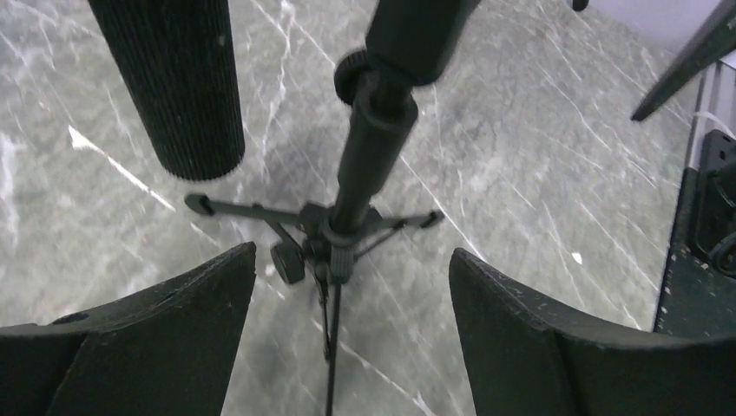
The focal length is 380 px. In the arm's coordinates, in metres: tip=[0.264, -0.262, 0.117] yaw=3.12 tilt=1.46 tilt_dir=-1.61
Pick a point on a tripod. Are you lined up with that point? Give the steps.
Tripod: at (399, 64)
Spot straight below the gripper: (338, 287)
Gap right in the picture ≈ -0.004 m
Gap up in the picture ≈ 0.008 m
Picture right, in the arm's axes = (cos(yaw), sin(yaw)) = (cos(3.12), sin(3.12)) = (-1.000, 0.022)
Picture up, in the arm's axes = (-sin(yaw), cos(yaw)) = (-0.022, -1.000)
Move = gap right · picture right + gap up · picture up = -0.004 · (-1.000, 0.022) + 0.008 · (-0.022, -1.000) = (0.004, -0.008) m
Goal = tip + move = (0.264, -0.262) + (0.004, -0.008) = (0.268, -0.270) m
Distance to move = √(0.004² + (-0.008)²) = 0.009 m
Lined up (within 0.02 m)? 0.009 < 0.02, so yes
